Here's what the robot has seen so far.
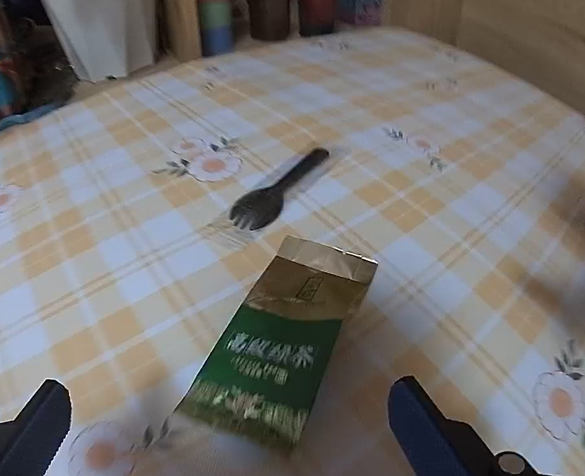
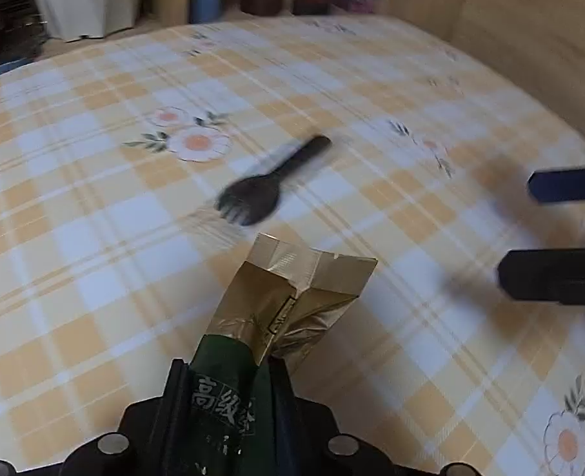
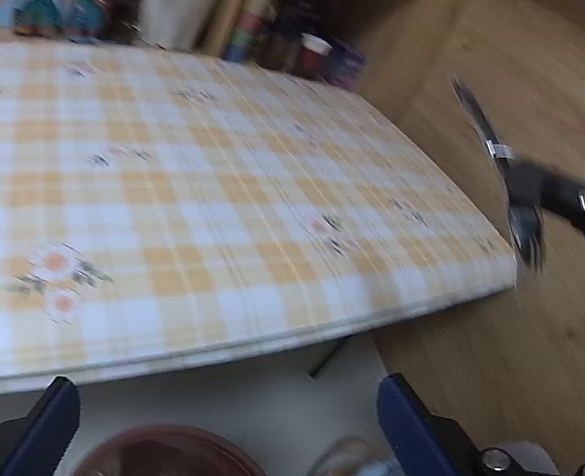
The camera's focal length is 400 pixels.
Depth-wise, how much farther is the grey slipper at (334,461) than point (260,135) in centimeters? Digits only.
14.7
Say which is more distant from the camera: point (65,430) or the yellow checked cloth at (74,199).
yellow checked cloth at (74,199)
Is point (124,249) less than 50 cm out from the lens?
yep
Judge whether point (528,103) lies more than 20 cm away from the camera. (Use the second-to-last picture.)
yep
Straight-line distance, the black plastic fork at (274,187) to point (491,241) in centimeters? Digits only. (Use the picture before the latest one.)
14.1
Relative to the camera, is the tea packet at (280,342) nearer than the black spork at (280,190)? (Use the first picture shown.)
yep
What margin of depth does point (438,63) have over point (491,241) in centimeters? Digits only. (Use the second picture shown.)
23.4
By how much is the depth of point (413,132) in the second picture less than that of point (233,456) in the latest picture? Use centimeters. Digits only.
12.5
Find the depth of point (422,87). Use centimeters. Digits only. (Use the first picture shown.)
42.5
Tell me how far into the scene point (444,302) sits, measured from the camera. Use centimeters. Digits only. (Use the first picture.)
20.8
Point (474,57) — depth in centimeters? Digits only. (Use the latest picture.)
82.9
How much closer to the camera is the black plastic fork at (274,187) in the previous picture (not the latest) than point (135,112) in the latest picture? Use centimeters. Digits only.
23.1
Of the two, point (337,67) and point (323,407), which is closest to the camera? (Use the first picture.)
point (323,407)
